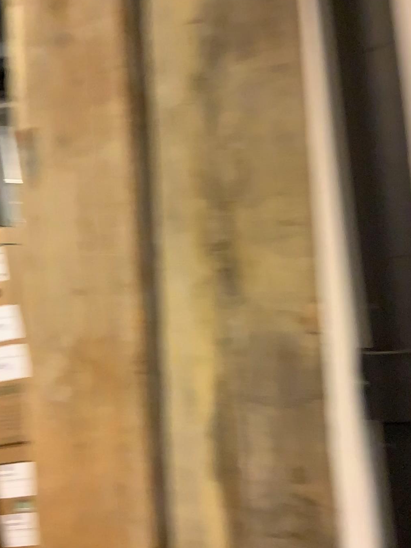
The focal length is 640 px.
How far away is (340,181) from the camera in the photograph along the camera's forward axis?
3.80ft

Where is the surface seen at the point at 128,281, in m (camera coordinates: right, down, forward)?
(-0.14, 0.01, 1.14)

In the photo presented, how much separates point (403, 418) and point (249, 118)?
704mm

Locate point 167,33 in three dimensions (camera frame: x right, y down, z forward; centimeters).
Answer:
(-7, -41, 113)

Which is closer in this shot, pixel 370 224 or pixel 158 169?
pixel 158 169

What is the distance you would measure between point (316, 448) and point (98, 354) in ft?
1.43

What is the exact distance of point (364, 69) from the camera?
151 centimetres

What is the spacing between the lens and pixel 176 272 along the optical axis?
1.07 meters

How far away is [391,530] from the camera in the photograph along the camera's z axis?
1426 millimetres

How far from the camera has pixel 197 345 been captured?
3.48ft

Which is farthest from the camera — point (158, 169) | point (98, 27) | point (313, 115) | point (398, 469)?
point (398, 469)

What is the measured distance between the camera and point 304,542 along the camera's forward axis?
1017 millimetres

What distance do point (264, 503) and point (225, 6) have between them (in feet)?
2.69

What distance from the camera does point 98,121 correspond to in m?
1.20

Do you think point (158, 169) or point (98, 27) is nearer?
point (158, 169)

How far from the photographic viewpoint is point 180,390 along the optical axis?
41.7 inches

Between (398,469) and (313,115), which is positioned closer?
(313,115)

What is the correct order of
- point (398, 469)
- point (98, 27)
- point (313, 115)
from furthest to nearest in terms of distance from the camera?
point (398, 469), point (98, 27), point (313, 115)

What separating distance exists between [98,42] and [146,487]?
81cm

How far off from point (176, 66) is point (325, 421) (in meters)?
0.64

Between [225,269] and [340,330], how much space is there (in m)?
0.22

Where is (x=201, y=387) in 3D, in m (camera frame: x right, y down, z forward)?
(-0.01, 0.19, 1.05)

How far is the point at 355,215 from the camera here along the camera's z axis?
4.09ft
